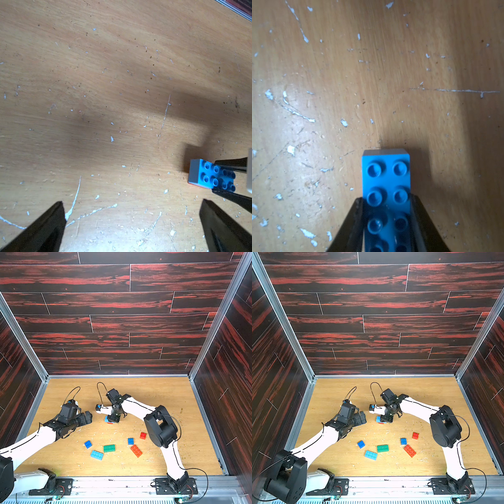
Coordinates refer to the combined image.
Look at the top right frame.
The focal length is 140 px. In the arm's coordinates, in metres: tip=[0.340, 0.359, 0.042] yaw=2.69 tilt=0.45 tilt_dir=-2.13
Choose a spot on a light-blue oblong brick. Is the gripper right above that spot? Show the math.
Light-blue oblong brick: at (386, 174)
Where the gripper would land: (382, 205)
Gap right in the image ≈ 0.001 m
Gap up in the image ≈ 0.023 m
Image right, in the arm's axes = (cos(yaw), sin(yaw)) = (cos(2.69), sin(2.69)) = (-0.900, 0.436)
Image up, in the arm's axes = (-sin(yaw), cos(yaw)) = (-0.436, -0.900)
Move = gap right × image right + gap up × image up = 0.001 × (-0.900, 0.436) + 0.023 × (-0.436, -0.900) = (-0.011, -0.020) m
Target = tip + move = (0.340, 0.359) + (-0.011, -0.020) = (0.329, 0.339) m
Length of the move = √((-0.011)² + (-0.020)²) = 0.023 m
Lined up (within 0.02 m)? 0.023 ≥ 0.02, so no
